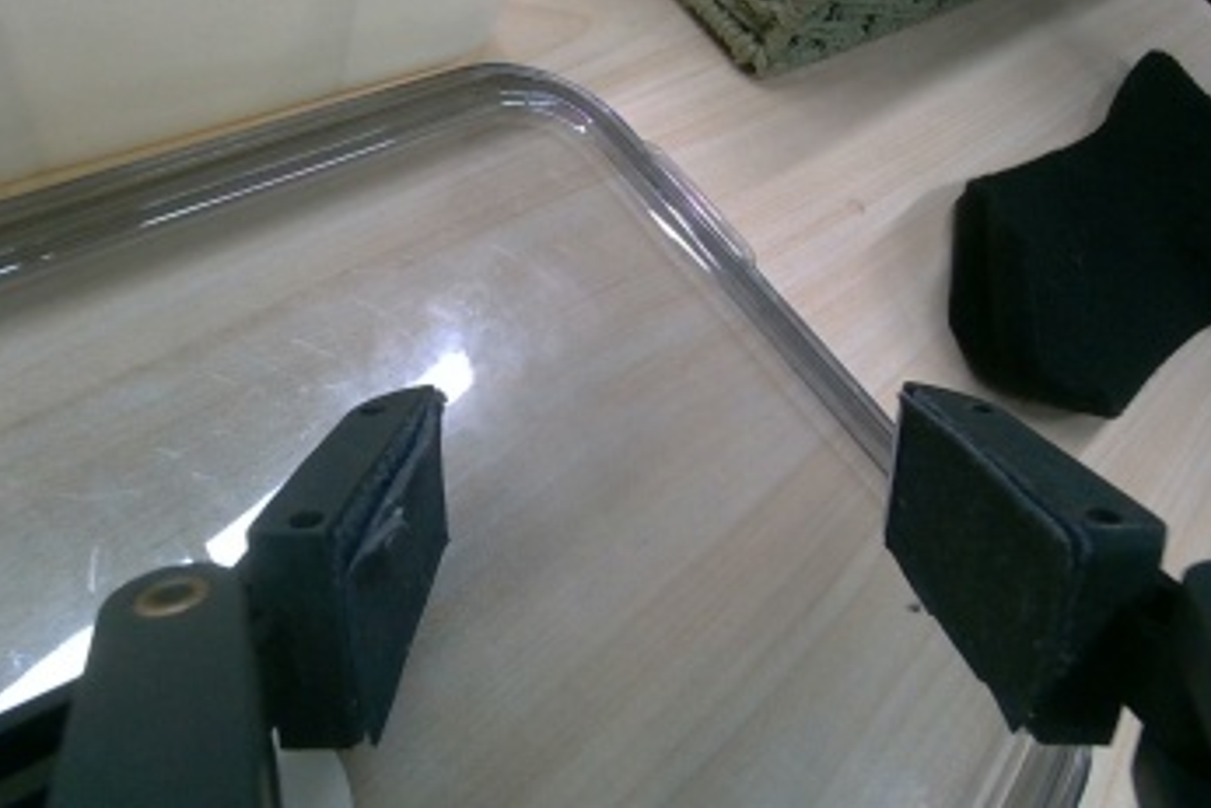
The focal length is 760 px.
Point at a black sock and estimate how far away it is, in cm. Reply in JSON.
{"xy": [1114, 267], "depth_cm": 25.0}
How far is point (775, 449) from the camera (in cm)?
16.9
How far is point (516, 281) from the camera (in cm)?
16.3
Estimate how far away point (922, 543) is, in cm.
9.4
